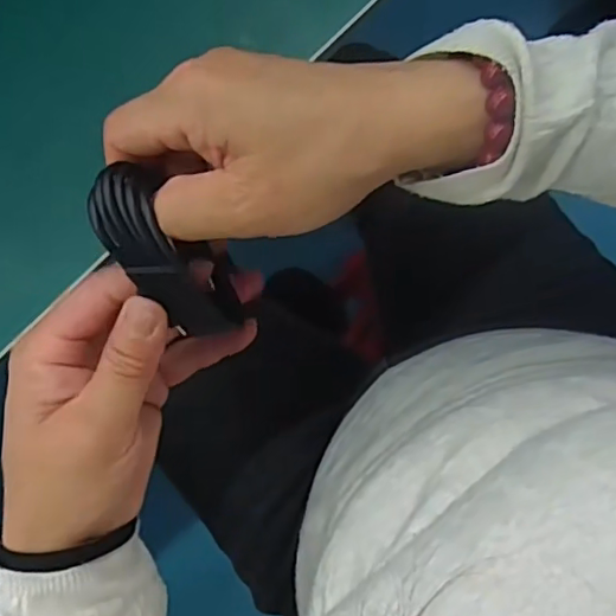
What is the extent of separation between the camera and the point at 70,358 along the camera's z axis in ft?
0.826

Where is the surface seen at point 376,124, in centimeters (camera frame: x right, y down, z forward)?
(2.2, -6.0, 21.5)

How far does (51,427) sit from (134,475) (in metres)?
0.045

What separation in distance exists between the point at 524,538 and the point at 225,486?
31.6cm

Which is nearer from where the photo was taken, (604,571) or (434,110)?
(604,571)

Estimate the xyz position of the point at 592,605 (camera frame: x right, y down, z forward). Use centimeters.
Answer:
(6.7, 7.0, 15.7)

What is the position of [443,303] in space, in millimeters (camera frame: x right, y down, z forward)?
(105, -3, 510)

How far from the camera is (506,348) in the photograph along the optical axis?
0.383m

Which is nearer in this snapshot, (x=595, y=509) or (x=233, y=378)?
(x=595, y=509)

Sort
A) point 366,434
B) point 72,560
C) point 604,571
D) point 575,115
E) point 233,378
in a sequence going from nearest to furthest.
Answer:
point 604,571 < point 575,115 < point 72,560 < point 366,434 < point 233,378

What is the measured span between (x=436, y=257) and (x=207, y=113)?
1.061 feet

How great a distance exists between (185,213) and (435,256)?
1.041 feet

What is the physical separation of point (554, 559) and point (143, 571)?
0.641 feet

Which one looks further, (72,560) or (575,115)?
(72,560)

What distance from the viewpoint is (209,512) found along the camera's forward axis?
1.554 feet

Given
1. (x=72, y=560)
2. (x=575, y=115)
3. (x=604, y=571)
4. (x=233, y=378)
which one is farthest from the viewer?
(x=233, y=378)

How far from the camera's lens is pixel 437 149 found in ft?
0.731

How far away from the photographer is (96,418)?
0.790 ft

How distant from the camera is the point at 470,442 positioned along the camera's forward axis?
0.285 meters

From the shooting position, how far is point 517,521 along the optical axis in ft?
0.589

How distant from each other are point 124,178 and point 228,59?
5.5 centimetres

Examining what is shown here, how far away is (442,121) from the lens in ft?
0.711

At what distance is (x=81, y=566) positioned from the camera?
0.866ft
